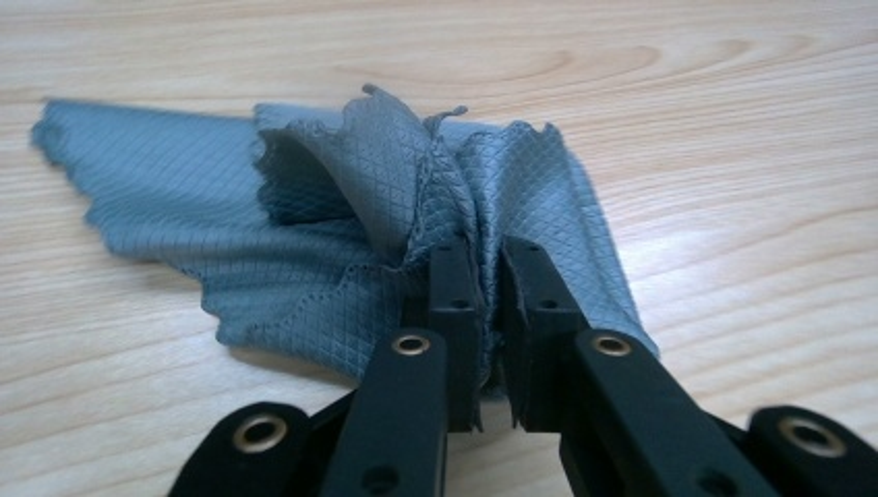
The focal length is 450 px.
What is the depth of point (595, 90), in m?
0.182
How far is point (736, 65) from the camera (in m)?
0.201
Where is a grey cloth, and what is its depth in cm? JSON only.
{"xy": [297, 201], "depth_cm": 11.6}
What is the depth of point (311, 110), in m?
0.159
